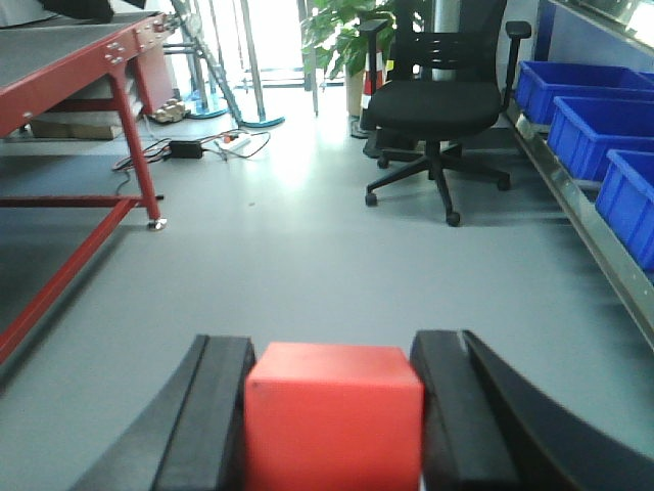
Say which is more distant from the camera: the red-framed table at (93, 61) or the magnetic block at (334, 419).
the red-framed table
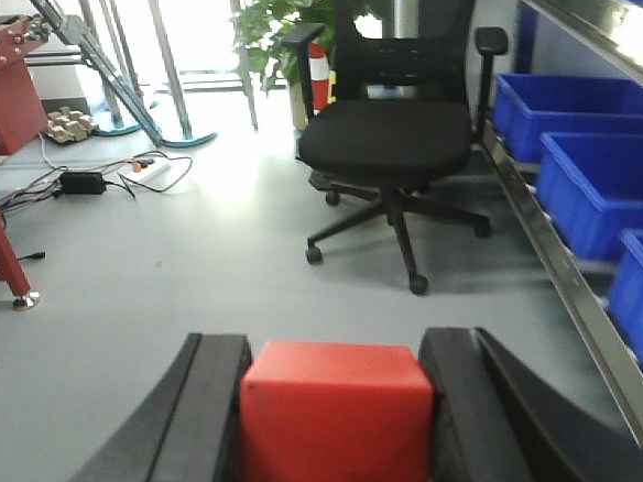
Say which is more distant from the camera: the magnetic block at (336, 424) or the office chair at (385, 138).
the office chair
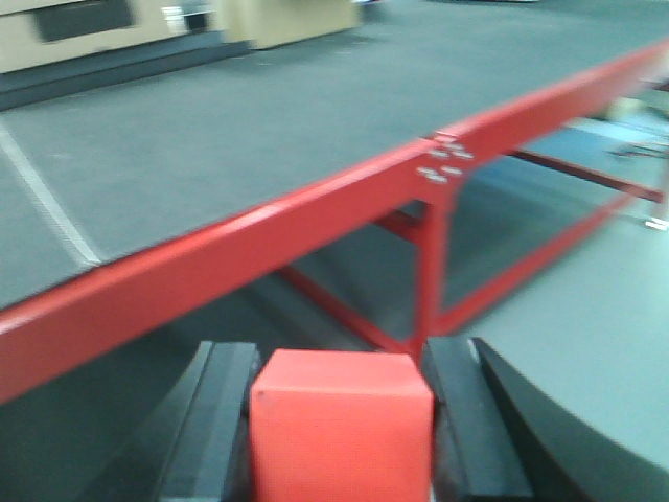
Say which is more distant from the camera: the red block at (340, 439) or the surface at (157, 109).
the surface at (157, 109)
